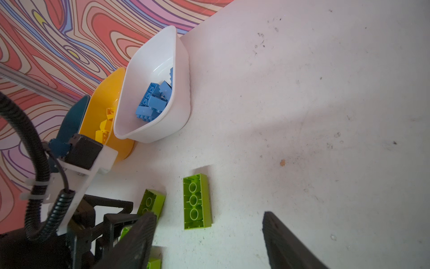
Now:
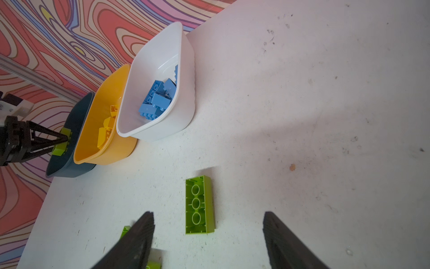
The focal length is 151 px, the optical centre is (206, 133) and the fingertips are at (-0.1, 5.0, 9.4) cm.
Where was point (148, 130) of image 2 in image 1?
[145, 131]
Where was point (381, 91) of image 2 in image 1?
[360, 90]
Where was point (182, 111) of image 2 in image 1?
[178, 113]
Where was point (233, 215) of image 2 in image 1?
[229, 210]
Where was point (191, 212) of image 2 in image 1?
[189, 209]
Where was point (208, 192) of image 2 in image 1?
[204, 189]
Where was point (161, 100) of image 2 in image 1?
[157, 102]
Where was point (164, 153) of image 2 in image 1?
[162, 154]
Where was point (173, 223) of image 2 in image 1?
[172, 220]
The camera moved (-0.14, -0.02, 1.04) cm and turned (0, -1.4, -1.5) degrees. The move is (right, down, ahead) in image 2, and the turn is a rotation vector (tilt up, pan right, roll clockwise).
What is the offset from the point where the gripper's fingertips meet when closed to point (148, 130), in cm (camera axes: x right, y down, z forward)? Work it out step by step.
Same point in image 1: (145, 131)
Lens distortion: small
Corrected for the turn = (145, 131) rotated by (0, 1.4, 1.5) degrees = (149, 129)
Parallax in x = 149 − 148 = 1 px, too small to triangulate
Depth ≈ 25.4 cm
Right of the camera = (x − centre x) × depth / focal length = (148 − 206) × 25.4 / 151 = -9.8 cm
Down from the camera = (y − centre y) × depth / focal length = (130 − 133) × 25.4 / 151 = -0.5 cm
Offset = (right, down, depth) − fingertips = (-9.8, -0.5, 25.4) − (-0.1, 5.0, 9.4) = (-9.7, -5.5, 16.0) cm
Would closing now pinch that exact spot? no
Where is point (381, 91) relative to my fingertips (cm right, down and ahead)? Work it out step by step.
Same point in image 1: (360, 90)
Lens distortion: small
Corrected for the turn = (360, 90) rotated by (0, 1.4, 1.5) degrees = (369, 93)
Parallax in x = 369 − 381 = -12 px
Pixels from centre = 369 − 206 = 163 px
Depth = (focal length × move right − pixels from centre × move ahead) / parallax = (151 × (-0.14) − 163 × 1.04) / (-12) = (-21.14 − 169.52) / (-12) = -190.66 / (-12) = 15.9 cm
Right of the camera ≈ 18.5 cm
Down from the camera ≈ -4.2 cm
Offset = (right, down, depth) − fingertips = (18.5, -4.2, 15.9) − (-0.1, 5.0, 9.4) = (18.6, -9.2, 6.5) cm
Would closing now pinch that exact spot? no
